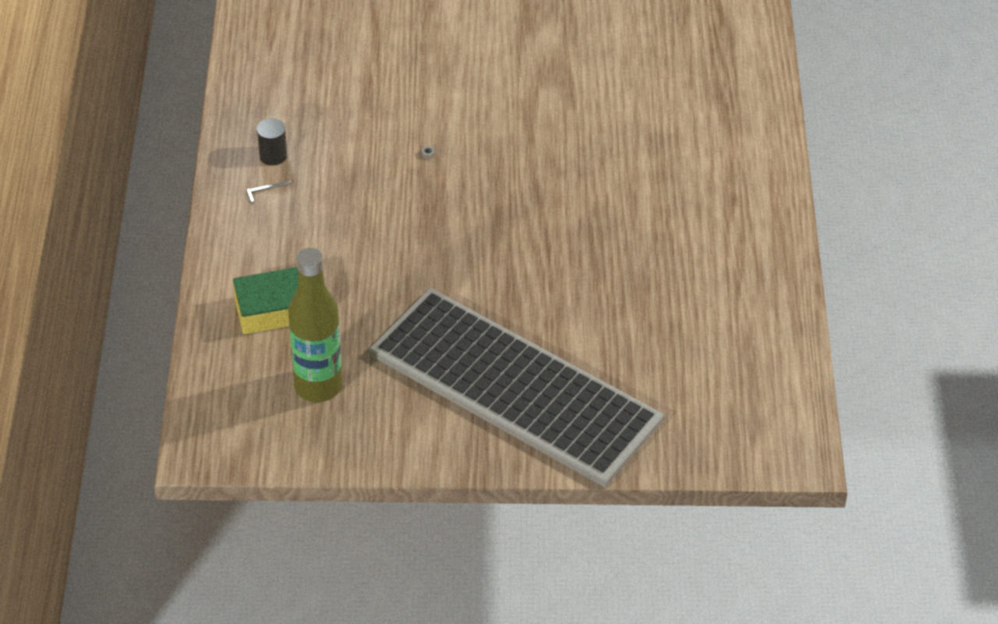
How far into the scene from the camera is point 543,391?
9.671ft

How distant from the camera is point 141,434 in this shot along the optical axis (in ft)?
12.350

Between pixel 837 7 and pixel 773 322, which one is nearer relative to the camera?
pixel 773 322

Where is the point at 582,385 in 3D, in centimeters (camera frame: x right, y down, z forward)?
(10.4, 9.1, 295.0)

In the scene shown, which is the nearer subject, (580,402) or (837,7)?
(580,402)

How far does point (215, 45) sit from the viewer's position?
338.3 cm

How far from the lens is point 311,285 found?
281.2 centimetres

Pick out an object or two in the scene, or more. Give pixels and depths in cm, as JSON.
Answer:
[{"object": "sponge", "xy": [265, 299], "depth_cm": 301.0}, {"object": "cylinder", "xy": [272, 142], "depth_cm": 319.1}]

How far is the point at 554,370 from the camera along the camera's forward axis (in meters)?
2.966

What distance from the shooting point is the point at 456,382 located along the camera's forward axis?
9.682 ft

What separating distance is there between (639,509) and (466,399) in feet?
2.654

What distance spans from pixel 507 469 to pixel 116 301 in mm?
1264

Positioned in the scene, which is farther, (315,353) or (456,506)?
(456,506)

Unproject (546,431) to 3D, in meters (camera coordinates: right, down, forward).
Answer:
(0.058, 0.146, 2.901)

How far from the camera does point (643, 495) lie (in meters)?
2.870

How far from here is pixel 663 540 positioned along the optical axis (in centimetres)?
364.0

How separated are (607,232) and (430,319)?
0.285 meters

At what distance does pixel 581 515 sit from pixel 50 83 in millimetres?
1033
